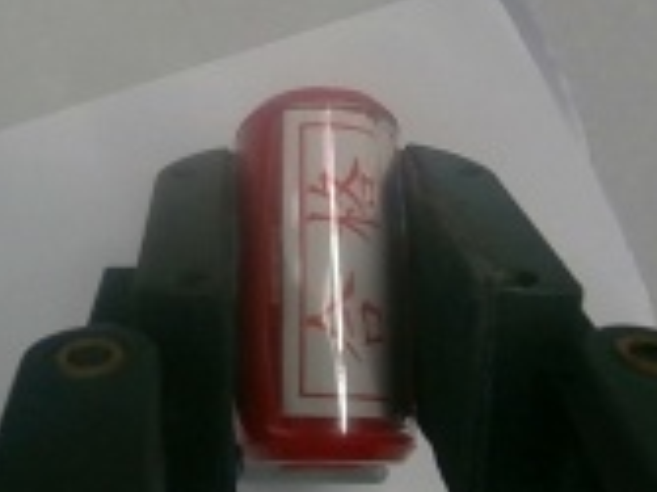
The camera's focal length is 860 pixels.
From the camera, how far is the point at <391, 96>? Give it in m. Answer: 0.160 m.
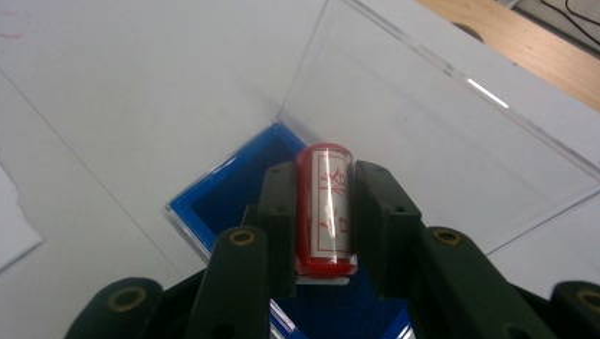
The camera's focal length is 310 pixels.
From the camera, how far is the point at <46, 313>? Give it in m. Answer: 0.156 m.
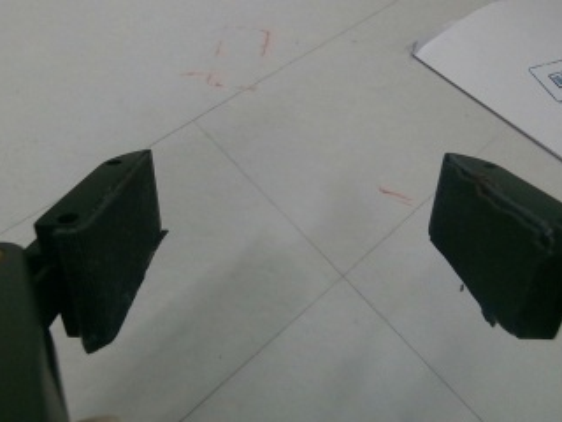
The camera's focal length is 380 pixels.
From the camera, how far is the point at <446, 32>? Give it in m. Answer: 0.204 m.
